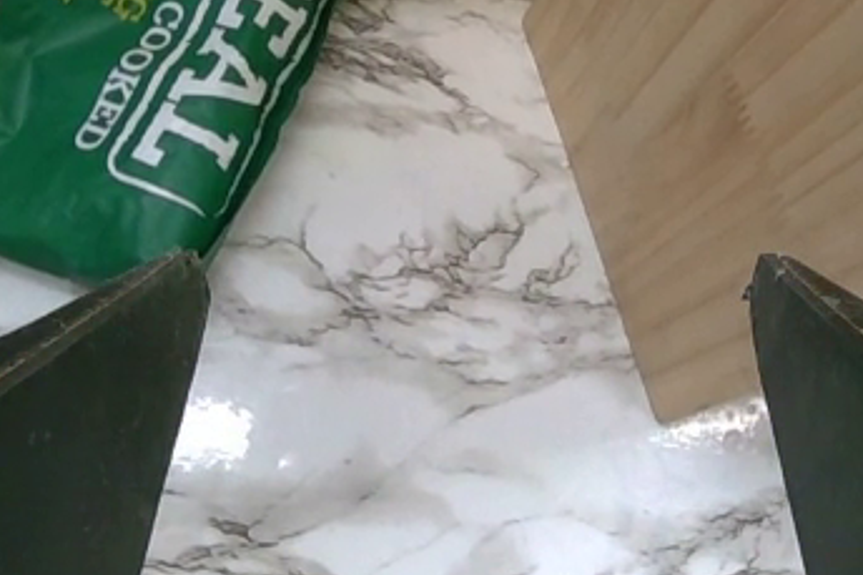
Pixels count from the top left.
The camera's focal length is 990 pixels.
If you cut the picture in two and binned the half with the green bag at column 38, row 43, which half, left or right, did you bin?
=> left
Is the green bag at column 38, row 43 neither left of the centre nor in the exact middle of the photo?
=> no
